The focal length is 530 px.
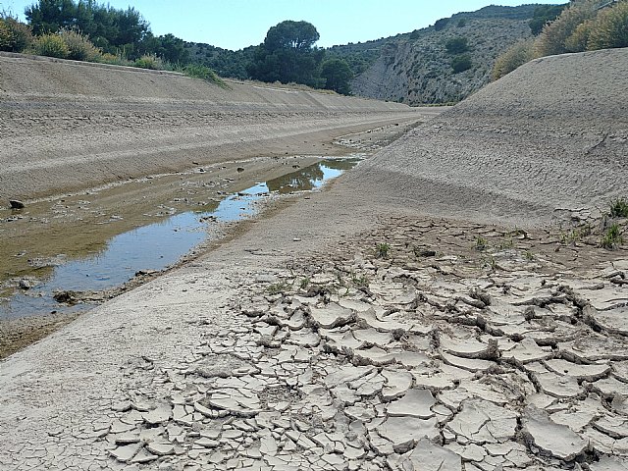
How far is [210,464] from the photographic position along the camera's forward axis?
3686 millimetres

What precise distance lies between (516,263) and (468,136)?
30.2 feet

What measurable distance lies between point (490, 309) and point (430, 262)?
213 centimetres

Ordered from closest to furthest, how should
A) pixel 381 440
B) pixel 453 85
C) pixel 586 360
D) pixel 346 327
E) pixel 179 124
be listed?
1. pixel 381 440
2. pixel 586 360
3. pixel 346 327
4. pixel 179 124
5. pixel 453 85

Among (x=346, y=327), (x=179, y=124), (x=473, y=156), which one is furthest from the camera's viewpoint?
(x=179, y=124)

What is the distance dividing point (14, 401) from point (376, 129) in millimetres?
44399

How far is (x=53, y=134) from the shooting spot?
17391 millimetres

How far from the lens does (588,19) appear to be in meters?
24.7

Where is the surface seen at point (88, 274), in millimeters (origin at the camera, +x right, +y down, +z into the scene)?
(-3782, 651, 8953)

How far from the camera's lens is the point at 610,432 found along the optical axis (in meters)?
3.79

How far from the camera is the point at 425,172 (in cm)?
1505

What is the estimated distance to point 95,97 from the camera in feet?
69.7

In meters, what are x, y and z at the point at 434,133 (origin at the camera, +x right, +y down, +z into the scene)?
(3.95, -3.34, 17.52)

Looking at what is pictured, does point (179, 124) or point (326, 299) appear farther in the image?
point (179, 124)

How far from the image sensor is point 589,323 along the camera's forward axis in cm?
544

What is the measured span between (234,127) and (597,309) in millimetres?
24886

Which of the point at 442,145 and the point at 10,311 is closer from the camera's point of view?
the point at 10,311

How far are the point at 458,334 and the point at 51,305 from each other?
5.65 m

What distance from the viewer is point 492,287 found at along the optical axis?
6715 millimetres

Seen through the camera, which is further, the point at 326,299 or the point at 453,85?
the point at 453,85

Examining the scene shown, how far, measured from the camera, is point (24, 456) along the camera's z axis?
149 inches

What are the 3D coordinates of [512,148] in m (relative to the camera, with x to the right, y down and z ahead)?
(5.29, -2.31, 14.18)

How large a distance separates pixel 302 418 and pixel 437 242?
19.0 feet
